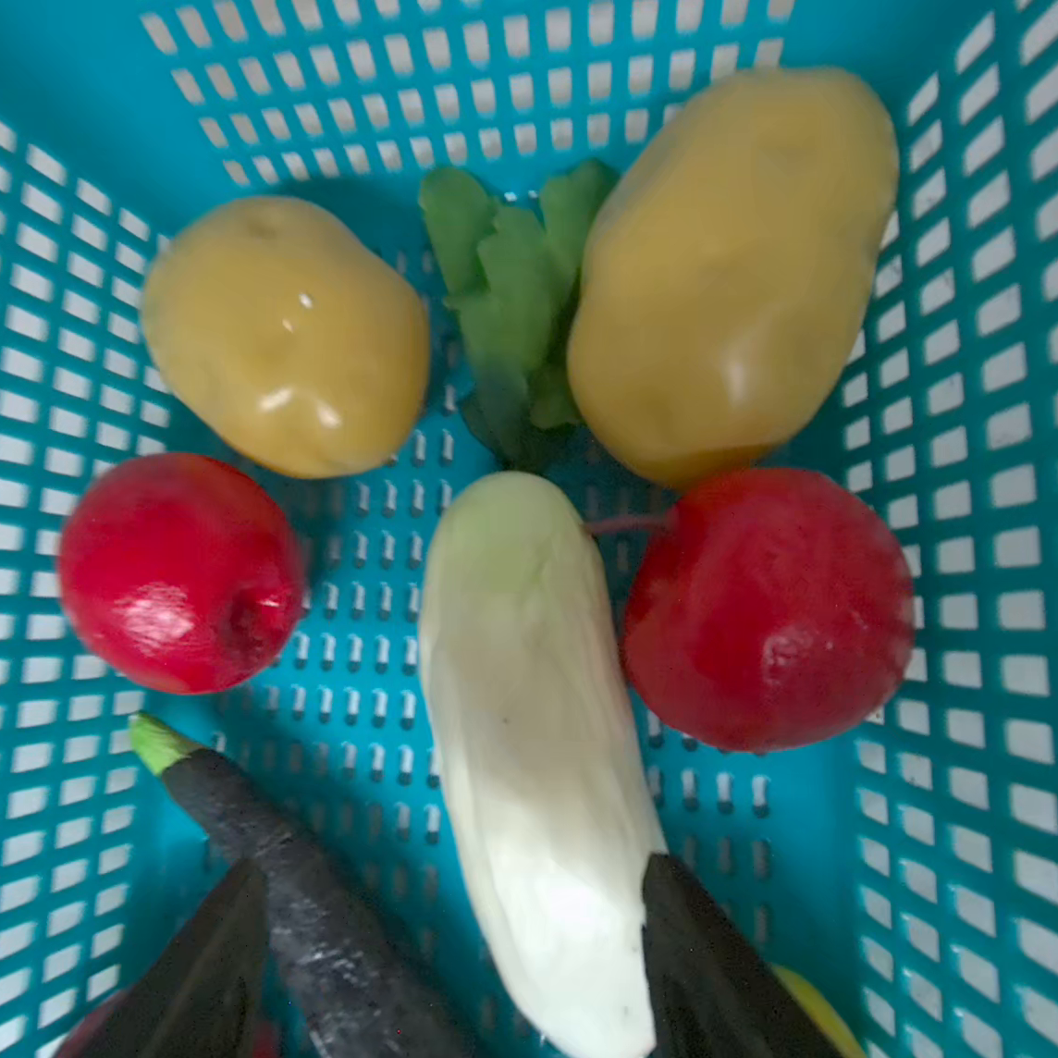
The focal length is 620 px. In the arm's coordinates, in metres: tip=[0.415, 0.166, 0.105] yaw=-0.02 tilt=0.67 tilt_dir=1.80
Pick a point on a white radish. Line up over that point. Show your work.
White radish: pixel (535, 768)
Spot straight below the gripper: (485, 822)
Gap right in the image ≈ 0.011 m
Gap up in the image ≈ 0.011 m
Image right, in the arm's axes = (cos(yaw), sin(yaw)) = (cos(-0.02), sin(-0.02)) = (1.000, -0.020)
Image up, in the arm's axes = (-sin(yaw), cos(yaw)) = (0.020, 1.000)
Move = gap right × image right + gap up × image up = 0.011 × (1.000, -0.020) + 0.011 × (0.020, 1.000) = (0.011, 0.011) m
Target = tip + move = (0.415, 0.166) + (0.011, 0.011) = (0.426, 0.177) m
Length of the move = √(0.011² + 0.011²) = 0.016 m
Lined up to begin with (within 0.02 m)? 0.016 < 0.02, so yes
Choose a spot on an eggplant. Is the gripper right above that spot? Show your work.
Eggplant: pixel (313, 893)
Spot straight below the gripper: (485, 822)
Gap right in the image ≈ -0.050 m
Gap up in the image ≈ -0.023 m
Image right, in the arm's axes = (cos(yaw), sin(yaw)) = (cos(-0.02), sin(-0.02)) = (1.000, -0.020)
Image up, in the arm's axes = (-sin(yaw), cos(yaw)) = (0.020, 1.000)
Move = gap right × image right + gap up × image up = -0.050 × (1.000, -0.020) + (-0.023) × (0.020, 1.000) = (-0.050, -0.022) m
Target = tip + move = (0.415, 0.166) + (-0.050, -0.022) = (0.365, 0.144) m
Length of the move = √((-0.050)² + (-0.022)²) = 0.055 m
Lined up (within 0.02 m)? 0.055 ≥ 0.02, so no
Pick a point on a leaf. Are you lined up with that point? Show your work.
Leaf: pixel (513, 299)
Spot straight below the gripper: (485, 822)
Gap right in the image ≈ 0.008 m
Gap up in the image ≈ 0.123 m
Image right, in the arm's axes = (cos(yaw), sin(yaw)) = (cos(-0.02), sin(-0.02)) = (1.000, -0.020)
Image up, in the arm's axes = (-sin(yaw), cos(yaw)) = (0.020, 1.000)
Move = gap right × image right + gap up × image up = 0.008 × (1.000, -0.020) + 0.123 × (0.020, 1.000) = (0.010, 0.123) m
Target = tip + move = (0.415, 0.166) + (0.010, 0.123) = (0.425, 0.289) m
Length of the move = √(0.010² + 0.123²) = 0.123 m
Lined up (within 0.02 m)? 0.123 ≥ 0.02, so no
